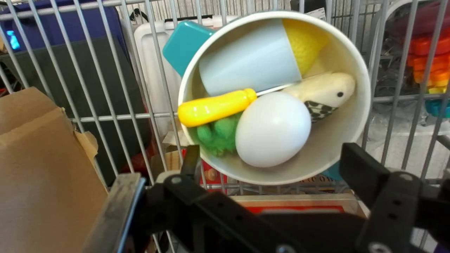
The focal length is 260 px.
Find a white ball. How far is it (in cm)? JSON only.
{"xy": [274, 125], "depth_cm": 15.5}
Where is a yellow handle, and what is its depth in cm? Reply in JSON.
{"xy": [205, 110], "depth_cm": 16.5}
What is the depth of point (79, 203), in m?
0.282
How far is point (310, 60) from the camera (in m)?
0.170
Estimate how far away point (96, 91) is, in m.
0.474
